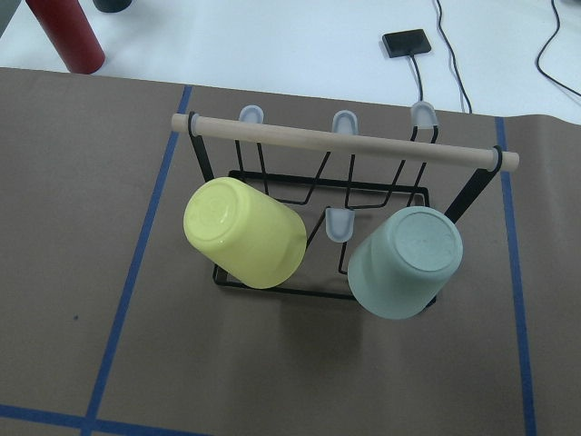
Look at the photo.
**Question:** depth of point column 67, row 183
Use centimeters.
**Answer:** 48.8 cm

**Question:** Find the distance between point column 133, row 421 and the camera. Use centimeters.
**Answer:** 38.7 cm

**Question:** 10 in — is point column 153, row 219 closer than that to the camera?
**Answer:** no

